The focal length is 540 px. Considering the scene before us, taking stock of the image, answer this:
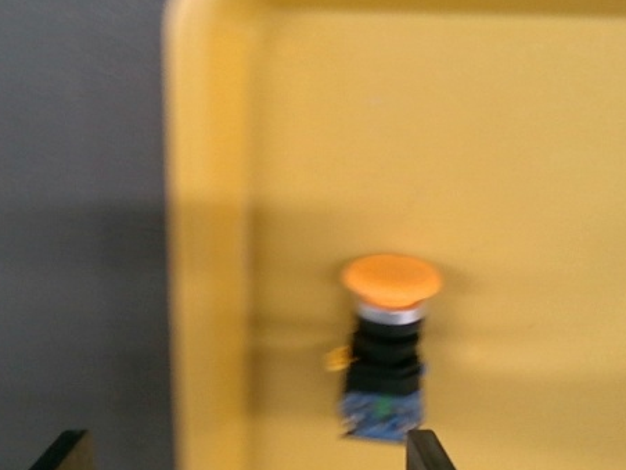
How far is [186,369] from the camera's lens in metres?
0.24

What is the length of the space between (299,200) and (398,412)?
10.1cm

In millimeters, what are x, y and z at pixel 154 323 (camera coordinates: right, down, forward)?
(-81, 45, 268)

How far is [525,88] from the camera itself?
0.22 m

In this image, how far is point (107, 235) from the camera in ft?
0.85

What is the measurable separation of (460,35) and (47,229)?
0.689ft

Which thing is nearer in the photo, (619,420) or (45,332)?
(619,420)

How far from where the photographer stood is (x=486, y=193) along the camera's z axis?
0.755 feet

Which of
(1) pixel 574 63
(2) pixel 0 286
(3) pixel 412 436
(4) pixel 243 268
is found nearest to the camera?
(3) pixel 412 436

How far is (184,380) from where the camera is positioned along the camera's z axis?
24.6 cm

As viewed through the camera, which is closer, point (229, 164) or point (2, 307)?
point (229, 164)

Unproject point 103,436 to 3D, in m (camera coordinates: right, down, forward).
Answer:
(-0.119, 0.114, 0.291)

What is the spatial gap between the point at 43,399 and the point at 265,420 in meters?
0.13

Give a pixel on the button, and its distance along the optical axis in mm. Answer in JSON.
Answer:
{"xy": [382, 347], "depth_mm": 220}

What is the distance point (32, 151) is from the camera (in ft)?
0.82

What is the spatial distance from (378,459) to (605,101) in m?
0.19

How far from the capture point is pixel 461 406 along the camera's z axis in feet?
0.84

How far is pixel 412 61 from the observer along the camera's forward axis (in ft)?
0.72
